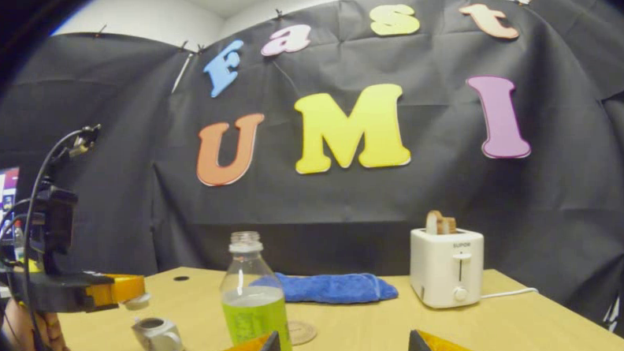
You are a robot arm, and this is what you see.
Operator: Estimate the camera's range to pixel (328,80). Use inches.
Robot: 33.6
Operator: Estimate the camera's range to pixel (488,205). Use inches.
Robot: 21.5
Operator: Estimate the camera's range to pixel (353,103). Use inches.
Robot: 31.0
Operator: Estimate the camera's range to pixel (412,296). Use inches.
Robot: 18.6
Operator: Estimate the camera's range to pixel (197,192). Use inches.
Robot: 38.1
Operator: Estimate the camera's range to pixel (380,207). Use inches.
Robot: 26.2
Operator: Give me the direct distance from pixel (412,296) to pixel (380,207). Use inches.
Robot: 11.2
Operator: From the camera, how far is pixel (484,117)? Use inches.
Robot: 23.0
